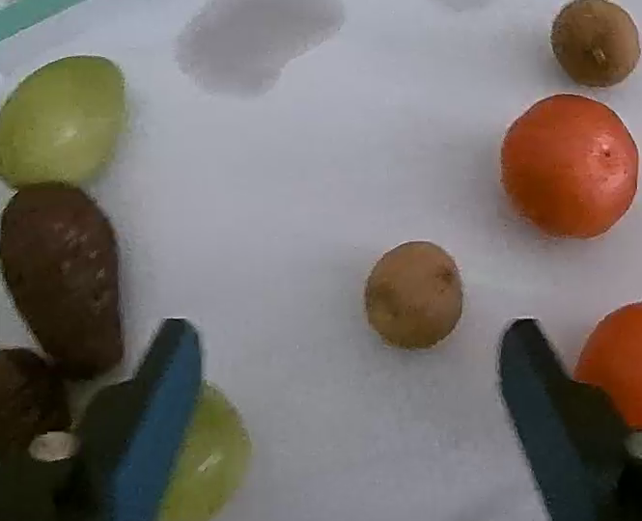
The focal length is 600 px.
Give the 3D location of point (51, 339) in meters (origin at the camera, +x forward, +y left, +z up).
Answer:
(0.151, 0.074, -0.023)

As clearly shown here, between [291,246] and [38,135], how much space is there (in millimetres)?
82

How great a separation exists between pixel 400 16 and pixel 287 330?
10.6 centimetres

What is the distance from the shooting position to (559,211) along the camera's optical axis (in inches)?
5.23

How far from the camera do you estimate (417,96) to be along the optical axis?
0.561 feet

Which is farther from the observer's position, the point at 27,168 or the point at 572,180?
the point at 27,168

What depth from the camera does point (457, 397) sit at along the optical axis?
0.483ft

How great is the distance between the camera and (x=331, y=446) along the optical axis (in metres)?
0.151

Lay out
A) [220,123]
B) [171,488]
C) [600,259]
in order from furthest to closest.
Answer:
1. [220,123]
2. [600,259]
3. [171,488]

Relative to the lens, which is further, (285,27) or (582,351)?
(285,27)

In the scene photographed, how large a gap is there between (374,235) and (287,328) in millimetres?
35

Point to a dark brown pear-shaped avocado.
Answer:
[65, 276]

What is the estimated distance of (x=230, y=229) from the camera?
0.172 metres

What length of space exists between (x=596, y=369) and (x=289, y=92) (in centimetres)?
12.1

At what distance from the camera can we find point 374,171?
168 millimetres

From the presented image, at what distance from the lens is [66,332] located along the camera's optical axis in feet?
0.496

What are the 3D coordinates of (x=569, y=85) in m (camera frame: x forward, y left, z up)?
(0.162, -0.075, 0.051)

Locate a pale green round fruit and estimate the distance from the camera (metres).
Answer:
(61,119), 0.159 metres

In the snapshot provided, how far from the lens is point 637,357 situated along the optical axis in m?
0.113
